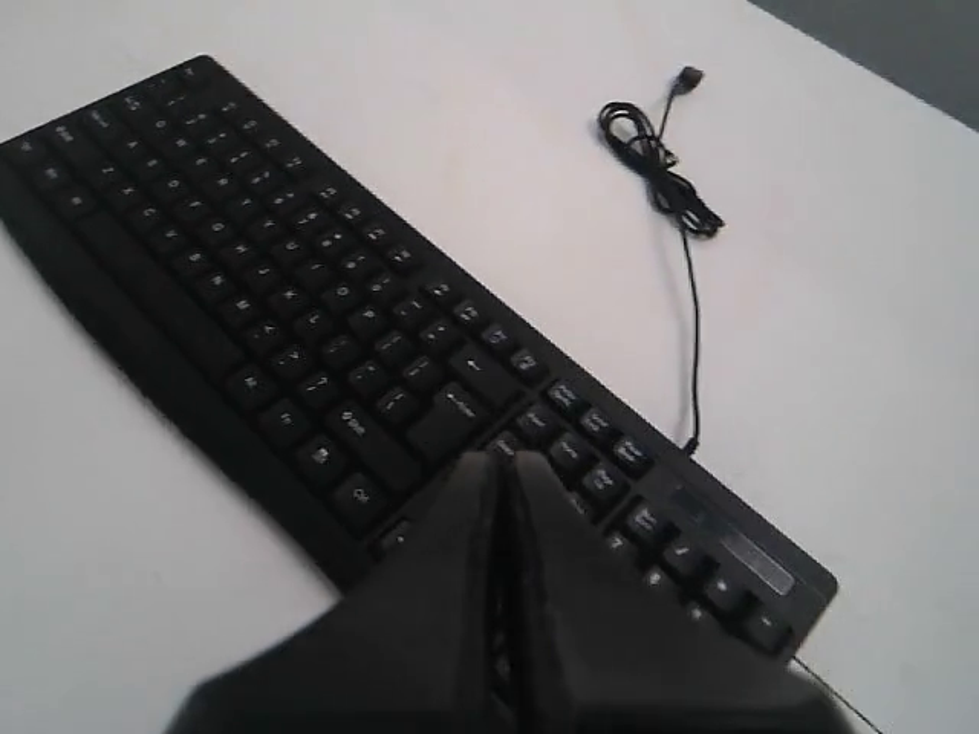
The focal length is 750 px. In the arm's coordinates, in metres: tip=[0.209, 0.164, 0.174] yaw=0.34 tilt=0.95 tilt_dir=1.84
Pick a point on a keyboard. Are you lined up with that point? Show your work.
Keyboard: pixel (306, 321)
Where the gripper would land if lowered straight down: (427, 713)
Offset right in the image ≈ -0.064 m
Offset up in the image ≈ 0.155 m
Image right, in the arm's axes = (cos(yaw), sin(yaw)) = (cos(0.34), sin(0.34)) = (0.943, 0.333)
Image up, in the arm's axes = (-sin(yaw), cos(yaw)) = (-0.333, 0.943)
Move = offset right × image right + offset up × image up = -0.064 × (0.943, 0.333) + 0.155 × (-0.333, 0.943) = (-0.112, 0.125) m
Goal = tip + move = (0.209, 0.164) + (-0.112, 0.125) = (0.097, 0.289) m
Distance to move = √((-0.112)² + 0.125²) = 0.168 m
Lined up (within 0.02 m)? 0.168 ≥ 0.02, so no
